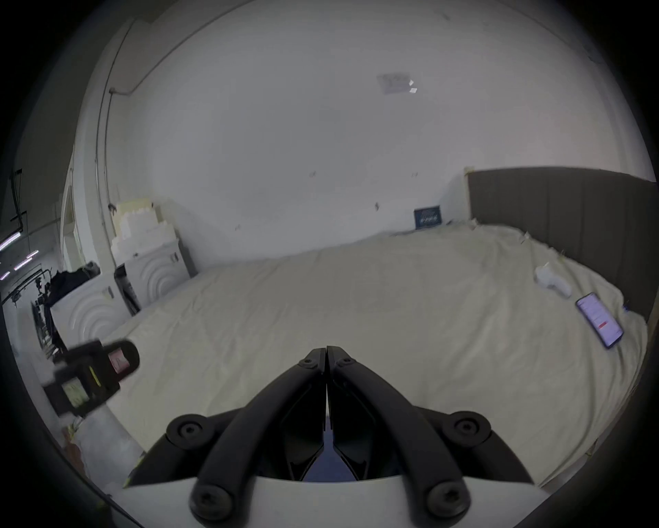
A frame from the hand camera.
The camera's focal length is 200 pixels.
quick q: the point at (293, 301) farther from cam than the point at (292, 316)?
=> Yes
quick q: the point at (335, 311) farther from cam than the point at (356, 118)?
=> No
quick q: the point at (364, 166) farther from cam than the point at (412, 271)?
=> Yes
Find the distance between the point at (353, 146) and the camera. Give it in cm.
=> 101.7
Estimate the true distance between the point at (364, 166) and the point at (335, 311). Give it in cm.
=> 91.7
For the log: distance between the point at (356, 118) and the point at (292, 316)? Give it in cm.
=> 113.4
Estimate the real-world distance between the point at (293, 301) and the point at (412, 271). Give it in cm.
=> 37.6
